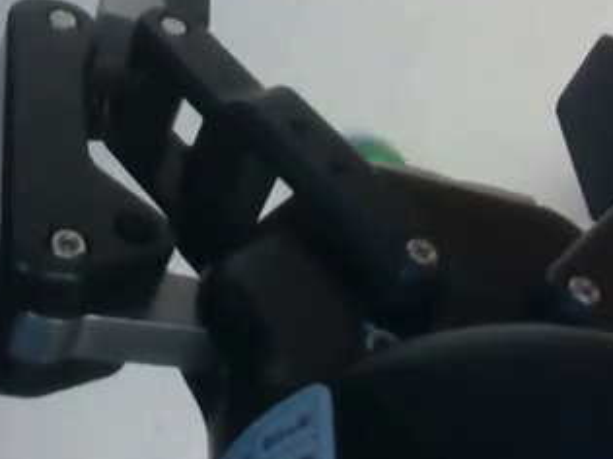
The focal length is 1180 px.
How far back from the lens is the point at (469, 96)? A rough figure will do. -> roughly 51 centimeters
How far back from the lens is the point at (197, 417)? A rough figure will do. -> roughly 67 centimeters
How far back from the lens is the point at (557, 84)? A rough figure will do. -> roughly 51 centimeters
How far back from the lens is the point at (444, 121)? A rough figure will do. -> roughly 52 centimeters
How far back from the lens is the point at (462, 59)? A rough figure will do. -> roughly 50 centimeters
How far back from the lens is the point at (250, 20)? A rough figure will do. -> roughly 48 centimeters
